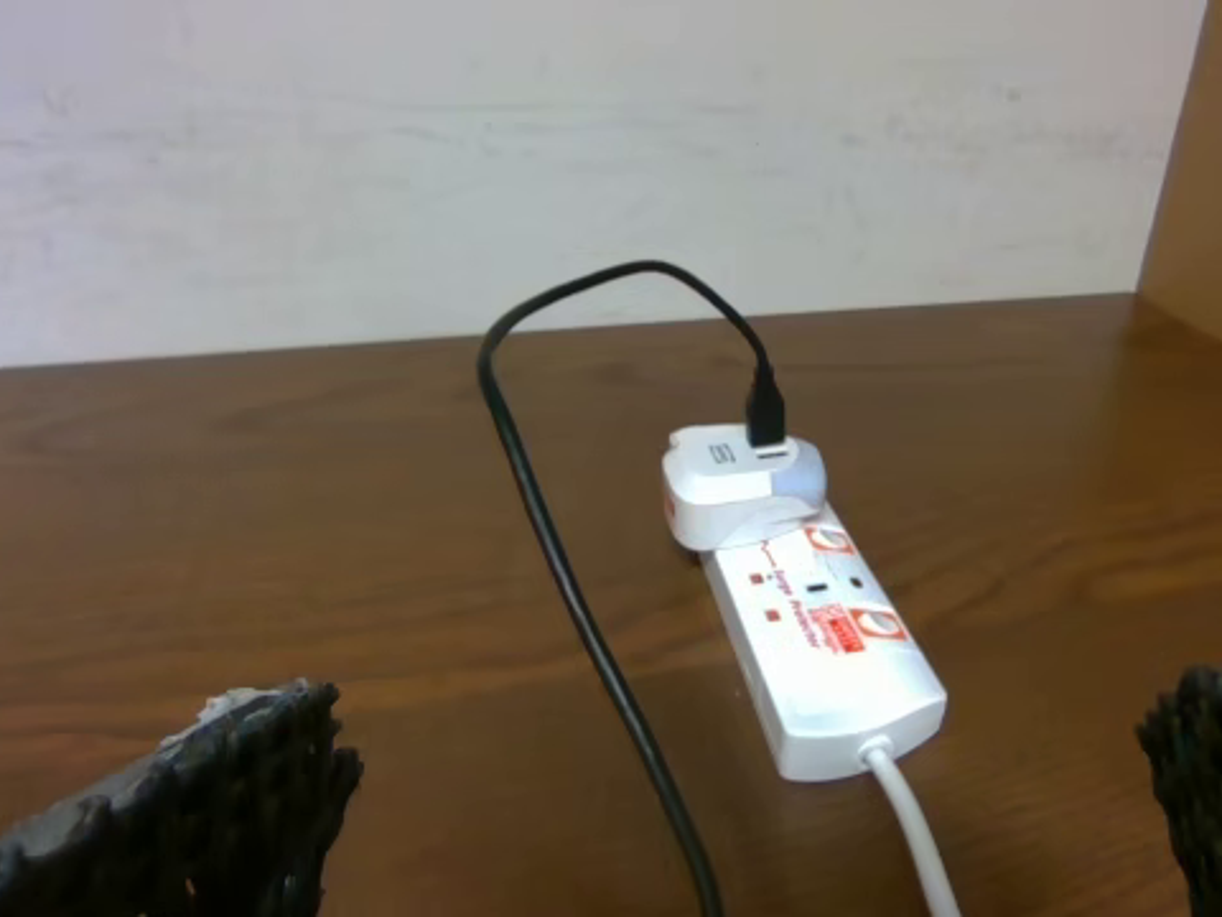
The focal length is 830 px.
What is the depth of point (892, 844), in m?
0.264
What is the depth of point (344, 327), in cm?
57.6
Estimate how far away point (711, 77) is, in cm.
55.4
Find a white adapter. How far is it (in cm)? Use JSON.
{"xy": [739, 487], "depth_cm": 34.9}
